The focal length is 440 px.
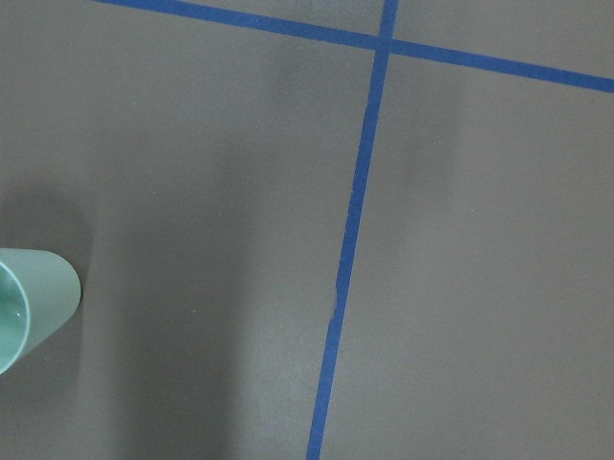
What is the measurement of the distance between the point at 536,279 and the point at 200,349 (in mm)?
257

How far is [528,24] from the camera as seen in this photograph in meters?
0.325

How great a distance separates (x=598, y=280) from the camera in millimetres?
337

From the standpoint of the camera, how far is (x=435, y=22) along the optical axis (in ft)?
1.059

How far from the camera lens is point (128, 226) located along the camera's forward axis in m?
0.320

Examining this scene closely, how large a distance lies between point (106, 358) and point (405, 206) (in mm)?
247

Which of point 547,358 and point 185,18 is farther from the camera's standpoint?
point 547,358

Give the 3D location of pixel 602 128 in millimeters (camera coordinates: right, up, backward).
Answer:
(222, 75, -331)

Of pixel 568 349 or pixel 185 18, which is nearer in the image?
pixel 185 18

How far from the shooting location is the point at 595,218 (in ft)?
1.097

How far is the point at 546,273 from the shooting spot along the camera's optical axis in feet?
1.098

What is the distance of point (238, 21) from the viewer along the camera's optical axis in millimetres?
318

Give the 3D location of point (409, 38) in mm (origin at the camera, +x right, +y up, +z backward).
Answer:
(74, 139, -323)

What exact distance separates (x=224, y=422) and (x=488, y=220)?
0.249 meters

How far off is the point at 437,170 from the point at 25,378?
0.339 metres

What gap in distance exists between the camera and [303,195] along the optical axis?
0.325 meters

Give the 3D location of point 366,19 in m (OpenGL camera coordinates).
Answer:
(0.043, 0.152, -0.321)

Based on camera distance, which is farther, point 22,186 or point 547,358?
point 547,358

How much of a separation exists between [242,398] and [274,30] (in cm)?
27.1

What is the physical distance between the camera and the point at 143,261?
1.057ft

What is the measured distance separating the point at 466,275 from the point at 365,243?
0.081 metres
